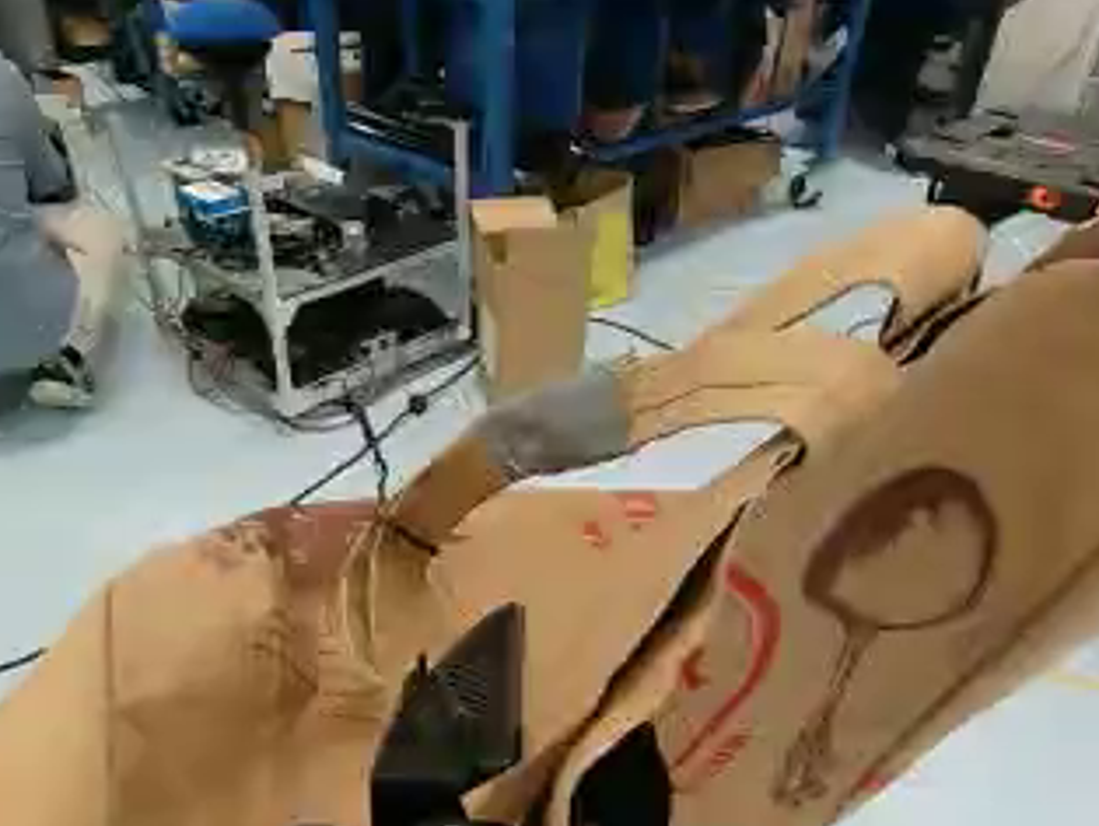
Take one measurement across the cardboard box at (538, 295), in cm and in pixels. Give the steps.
Real size: about 22.9 cm
Opposite edges: (478, 298), (586, 293)
Size in the image = sqrt((586 - 478)^2 + (298 - 293)^2) = 108 px
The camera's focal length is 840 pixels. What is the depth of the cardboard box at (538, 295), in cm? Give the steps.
Depth = focal length * real size / size in the image = 840 * 22.9 / 108 = 178.1 cm
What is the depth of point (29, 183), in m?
1.591
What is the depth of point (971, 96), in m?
4.226
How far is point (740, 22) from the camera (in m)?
2.656
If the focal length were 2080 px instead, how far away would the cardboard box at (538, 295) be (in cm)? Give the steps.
Depth = focal length * real size / size in the image = 2080 * 22.9 / 108 = 441.0 cm
